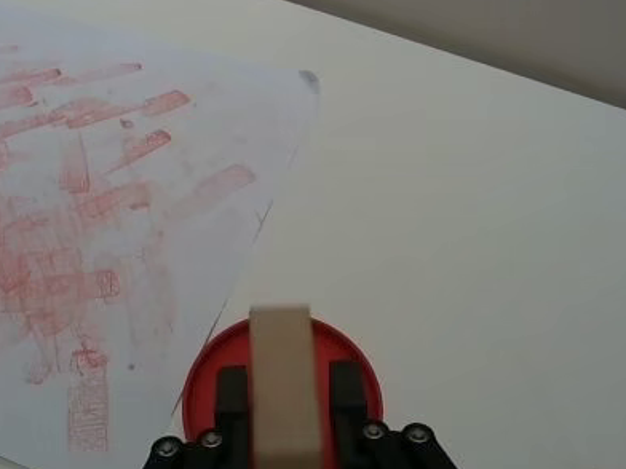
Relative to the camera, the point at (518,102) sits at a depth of 289 millimetres.
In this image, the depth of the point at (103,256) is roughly 242 millimetres.
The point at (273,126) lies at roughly 278 millimetres from the camera.
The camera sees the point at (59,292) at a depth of 232 millimetres.
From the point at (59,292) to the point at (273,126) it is 115 millimetres.
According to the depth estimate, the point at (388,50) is 305 millimetres from the camera.
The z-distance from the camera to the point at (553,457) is 213 millimetres.
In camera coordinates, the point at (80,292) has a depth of 233 millimetres.
